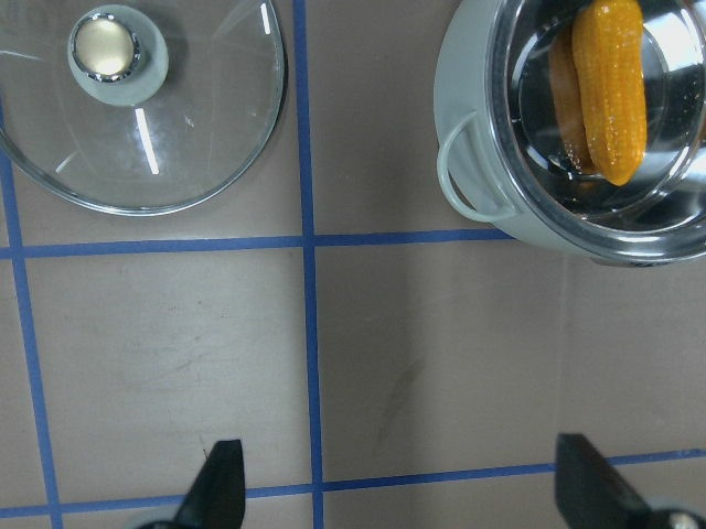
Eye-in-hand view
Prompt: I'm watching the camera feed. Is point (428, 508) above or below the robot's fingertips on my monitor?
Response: Below

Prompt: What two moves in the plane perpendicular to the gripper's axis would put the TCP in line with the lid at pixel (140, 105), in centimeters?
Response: left by 19, up by 16

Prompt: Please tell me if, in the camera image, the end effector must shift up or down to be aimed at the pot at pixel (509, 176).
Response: up

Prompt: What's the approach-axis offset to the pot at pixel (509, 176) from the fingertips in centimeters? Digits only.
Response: 17

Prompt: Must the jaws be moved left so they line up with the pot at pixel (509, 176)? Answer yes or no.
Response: No

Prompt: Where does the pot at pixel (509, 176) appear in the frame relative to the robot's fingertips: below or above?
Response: Above

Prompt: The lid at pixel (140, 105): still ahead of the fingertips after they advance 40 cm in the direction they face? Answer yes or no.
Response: No

